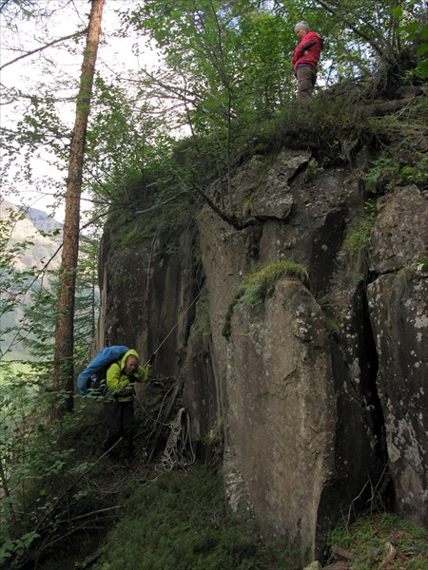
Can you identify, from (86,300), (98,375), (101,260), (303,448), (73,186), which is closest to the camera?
(303,448)

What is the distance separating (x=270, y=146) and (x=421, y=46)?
18.3ft

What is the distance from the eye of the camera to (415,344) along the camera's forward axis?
4645 millimetres

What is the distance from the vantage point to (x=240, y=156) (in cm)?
852

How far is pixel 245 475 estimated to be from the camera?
242 inches

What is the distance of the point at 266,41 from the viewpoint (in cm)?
905

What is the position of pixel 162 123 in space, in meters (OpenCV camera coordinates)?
(-1.15, -3.57, 9.77)

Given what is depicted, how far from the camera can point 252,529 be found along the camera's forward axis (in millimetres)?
5770

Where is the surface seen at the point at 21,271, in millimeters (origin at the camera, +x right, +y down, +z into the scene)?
(-2979, -213, 6836)

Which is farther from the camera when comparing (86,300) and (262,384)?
(86,300)

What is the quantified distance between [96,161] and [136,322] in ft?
13.0

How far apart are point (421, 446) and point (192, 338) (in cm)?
496

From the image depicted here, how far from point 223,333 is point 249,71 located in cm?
503

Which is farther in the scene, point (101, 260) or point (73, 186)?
point (101, 260)

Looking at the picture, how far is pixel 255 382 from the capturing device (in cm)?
598

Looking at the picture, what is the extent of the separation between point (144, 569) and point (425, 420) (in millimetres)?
3793

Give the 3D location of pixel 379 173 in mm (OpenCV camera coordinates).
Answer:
(2350, -1582, 6258)

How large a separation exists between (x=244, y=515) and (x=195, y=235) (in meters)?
5.77

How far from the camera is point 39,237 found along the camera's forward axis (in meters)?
8.38

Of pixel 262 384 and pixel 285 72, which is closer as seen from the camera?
pixel 262 384

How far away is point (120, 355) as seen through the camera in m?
8.31

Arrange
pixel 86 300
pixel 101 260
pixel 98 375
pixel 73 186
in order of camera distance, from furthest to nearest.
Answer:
pixel 86 300 → pixel 101 260 → pixel 73 186 → pixel 98 375

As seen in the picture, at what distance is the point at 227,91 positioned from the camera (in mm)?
7625
